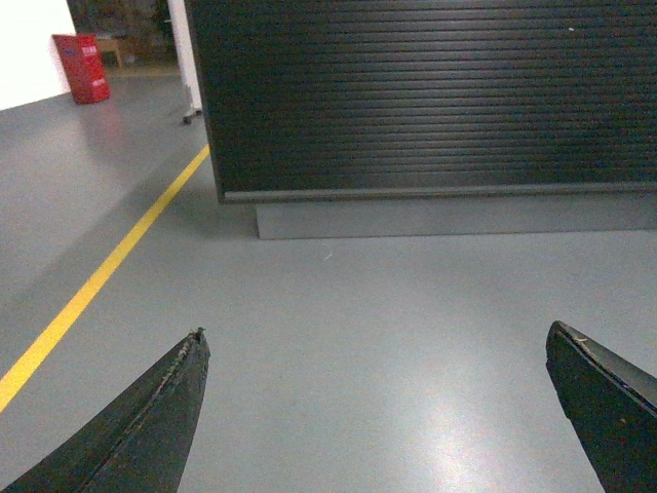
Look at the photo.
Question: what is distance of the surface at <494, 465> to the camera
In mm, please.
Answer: The distance from the camera to the surface at <494, 465> is 655 millimetres.

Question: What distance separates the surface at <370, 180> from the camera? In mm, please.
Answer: The distance from the camera to the surface at <370, 180> comes out to 1131 millimetres.

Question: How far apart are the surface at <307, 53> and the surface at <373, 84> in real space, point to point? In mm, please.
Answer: Between the surface at <307, 53> and the surface at <373, 84>, the distance is 172 millimetres.

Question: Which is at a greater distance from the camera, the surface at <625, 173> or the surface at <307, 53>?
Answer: When the surface at <625, 173> and the surface at <307, 53> are compared by camera distance, the farther is the surface at <625, 173>.

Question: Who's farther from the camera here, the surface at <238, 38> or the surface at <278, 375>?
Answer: Measured from the camera, the farther of the surface at <238, 38> and the surface at <278, 375> is the surface at <238, 38>.

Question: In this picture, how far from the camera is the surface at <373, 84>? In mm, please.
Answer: The depth of the surface at <373, 84> is 1005 millimetres.

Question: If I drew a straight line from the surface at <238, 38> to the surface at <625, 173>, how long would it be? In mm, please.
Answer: In the real scene, the surface at <238, 38> and the surface at <625, 173> are separated by 1089 millimetres, point to point.

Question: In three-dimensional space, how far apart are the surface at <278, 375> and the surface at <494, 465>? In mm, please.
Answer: distance from the surface at <278, 375> to the surface at <494, 465> is roughly 413 millimetres

